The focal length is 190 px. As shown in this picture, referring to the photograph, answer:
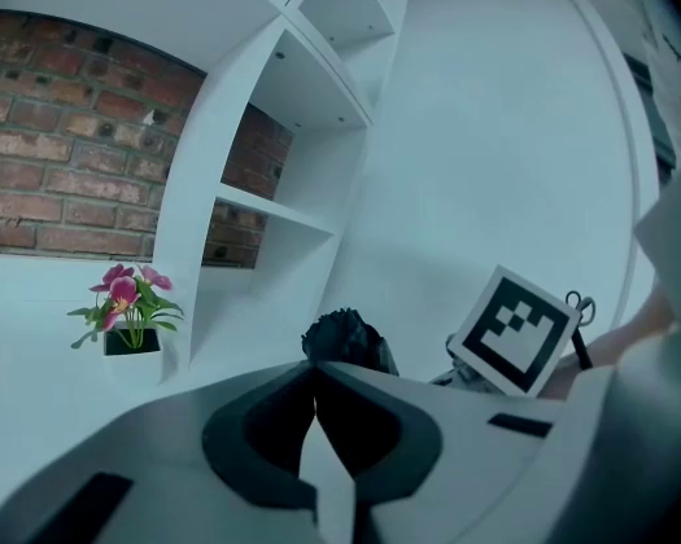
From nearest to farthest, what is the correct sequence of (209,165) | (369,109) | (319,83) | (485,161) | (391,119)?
(209,165), (319,83), (369,109), (485,161), (391,119)

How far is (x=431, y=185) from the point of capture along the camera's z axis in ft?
1.58

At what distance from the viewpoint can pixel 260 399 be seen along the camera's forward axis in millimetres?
63

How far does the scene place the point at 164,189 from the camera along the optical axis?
323mm

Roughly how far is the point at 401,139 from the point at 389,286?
17.28 inches

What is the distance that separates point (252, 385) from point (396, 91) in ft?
2.71

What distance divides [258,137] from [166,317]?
0.54 metres

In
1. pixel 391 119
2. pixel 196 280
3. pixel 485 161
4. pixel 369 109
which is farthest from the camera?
pixel 391 119

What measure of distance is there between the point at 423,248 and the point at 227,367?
1.637 feet

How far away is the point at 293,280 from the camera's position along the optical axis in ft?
1.54

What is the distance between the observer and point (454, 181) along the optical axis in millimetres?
454

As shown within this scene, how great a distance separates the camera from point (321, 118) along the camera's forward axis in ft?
1.21

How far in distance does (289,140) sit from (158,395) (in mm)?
730

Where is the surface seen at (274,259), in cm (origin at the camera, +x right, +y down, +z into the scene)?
(-17.5, -3.2, 49.9)

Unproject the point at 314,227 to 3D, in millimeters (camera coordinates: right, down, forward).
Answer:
(-46, -80, 341)

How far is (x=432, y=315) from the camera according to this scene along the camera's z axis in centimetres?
47.8

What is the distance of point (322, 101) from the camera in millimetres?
306

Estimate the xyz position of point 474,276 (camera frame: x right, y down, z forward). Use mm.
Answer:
(325, 14, 439)

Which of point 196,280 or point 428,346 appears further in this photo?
point 428,346

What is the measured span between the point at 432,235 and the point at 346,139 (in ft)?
1.03

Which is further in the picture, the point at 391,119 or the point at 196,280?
the point at 391,119

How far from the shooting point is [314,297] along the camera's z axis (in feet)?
1.47

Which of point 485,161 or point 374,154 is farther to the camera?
point 374,154
